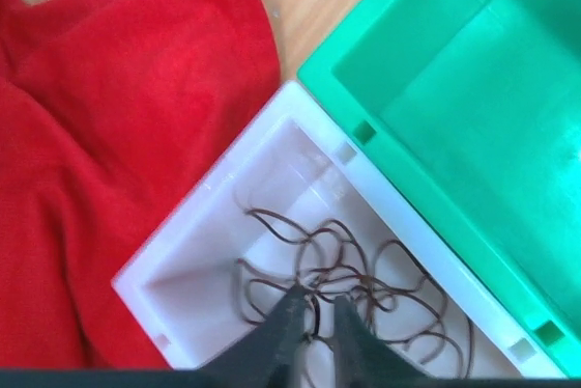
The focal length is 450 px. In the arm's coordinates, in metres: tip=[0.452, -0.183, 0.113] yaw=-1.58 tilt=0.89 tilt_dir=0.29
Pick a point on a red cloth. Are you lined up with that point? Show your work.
Red cloth: at (64, 107)
Where the gripper would land if lowered vertically: (379, 277)
Offset right in the image ≈ -0.179 m
Offset up in the image ≈ 0.092 m
Image right, in the arm's axes = (cos(yaw), sin(yaw)) = (cos(-1.58), sin(-1.58)) = (-0.009, -1.000)
Image up, in the arm's axes = (-sin(yaw), cos(yaw)) = (1.000, -0.009)
Move = offset right * image right + offset up * image up = -0.179 * (-0.009, -1.000) + 0.092 * (1.000, -0.009) = (0.094, 0.178) m
New position = tip + move = (0.452, -0.183) + (0.094, 0.178) = (0.546, -0.005) m
Distance to move = sqrt(0.094^2 + 0.178^2) = 0.201 m
Lined up (within 0.02 m)? 0.201 >= 0.02, so no
